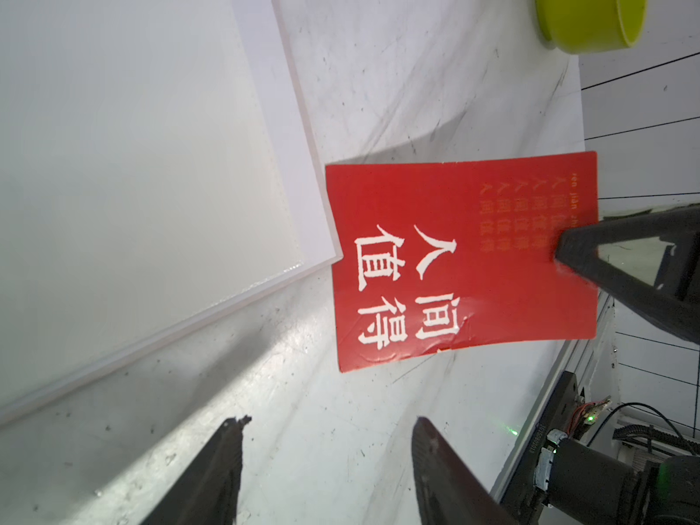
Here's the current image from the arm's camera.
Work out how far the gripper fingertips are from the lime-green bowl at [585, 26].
The distance from the fingertips to the lime-green bowl at [585, 26] is 318 mm.
